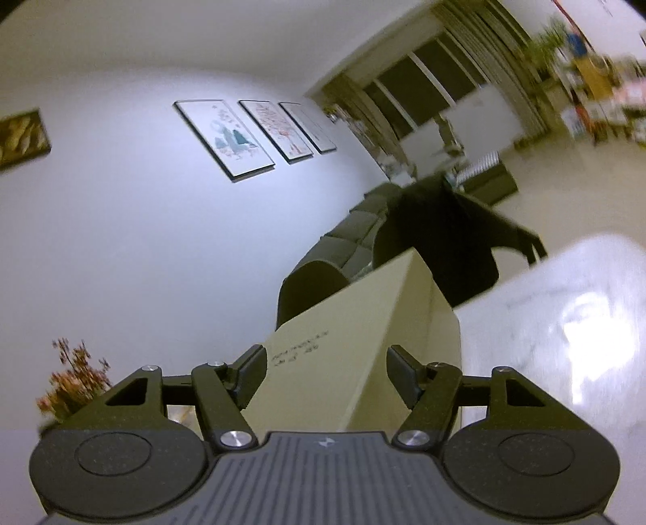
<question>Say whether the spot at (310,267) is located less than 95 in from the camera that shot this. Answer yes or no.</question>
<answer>yes</answer>
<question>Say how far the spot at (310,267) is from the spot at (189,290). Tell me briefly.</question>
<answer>Estimated: 19.6 in.</answer>
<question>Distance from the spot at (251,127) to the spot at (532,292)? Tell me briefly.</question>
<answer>Approximately 88.7 in.</answer>
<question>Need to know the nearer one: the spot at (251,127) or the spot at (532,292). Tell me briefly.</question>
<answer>The spot at (532,292) is nearer.</answer>
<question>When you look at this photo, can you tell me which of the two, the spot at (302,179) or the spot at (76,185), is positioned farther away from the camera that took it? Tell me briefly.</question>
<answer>The spot at (302,179) is deeper.</answer>
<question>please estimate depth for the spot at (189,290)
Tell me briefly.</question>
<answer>Close to 44.8 in.</answer>
